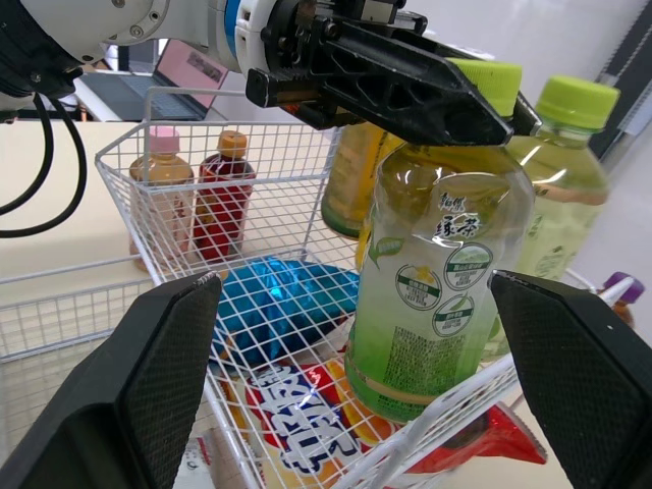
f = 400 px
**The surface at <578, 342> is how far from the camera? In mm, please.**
Around 69 mm.

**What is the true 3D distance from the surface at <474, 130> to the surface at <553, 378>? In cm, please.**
About 6.6 cm apart.

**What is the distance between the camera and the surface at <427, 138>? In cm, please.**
Somewhere near 11.9 cm.

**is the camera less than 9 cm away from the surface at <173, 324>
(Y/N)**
Y

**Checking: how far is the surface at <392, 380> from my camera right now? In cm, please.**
Looks like 17.2 cm.

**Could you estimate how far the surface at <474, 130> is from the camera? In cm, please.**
Roughly 10.9 cm from the viewpoint.

